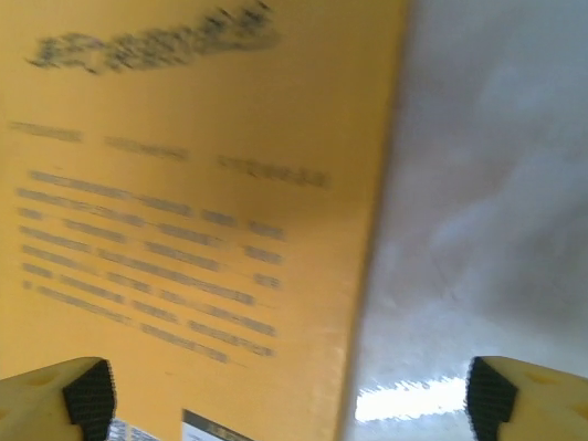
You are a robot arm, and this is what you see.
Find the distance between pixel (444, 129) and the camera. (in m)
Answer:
0.104 m
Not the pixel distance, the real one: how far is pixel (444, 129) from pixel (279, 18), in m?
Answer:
0.051 m
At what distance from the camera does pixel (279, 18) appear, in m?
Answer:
0.111 m
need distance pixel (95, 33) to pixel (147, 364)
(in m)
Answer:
0.112 m
